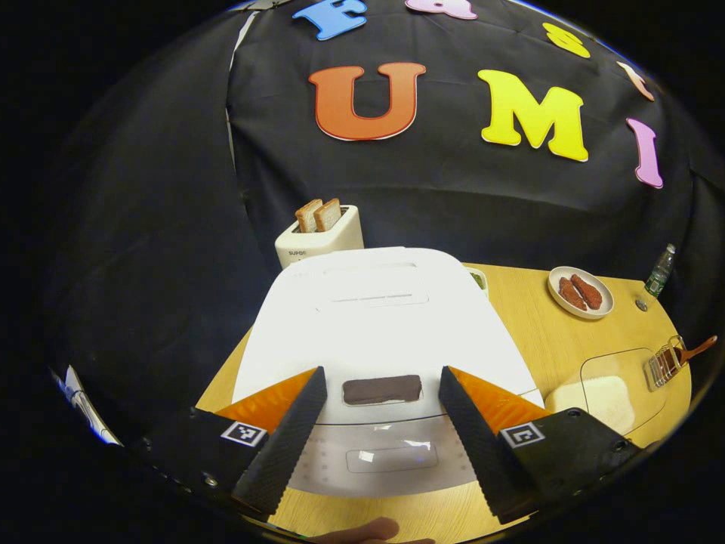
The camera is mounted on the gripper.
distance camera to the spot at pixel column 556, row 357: 30 cm.
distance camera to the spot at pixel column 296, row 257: 41 cm.
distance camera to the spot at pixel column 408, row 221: 70 cm.
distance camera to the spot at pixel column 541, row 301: 44 cm.
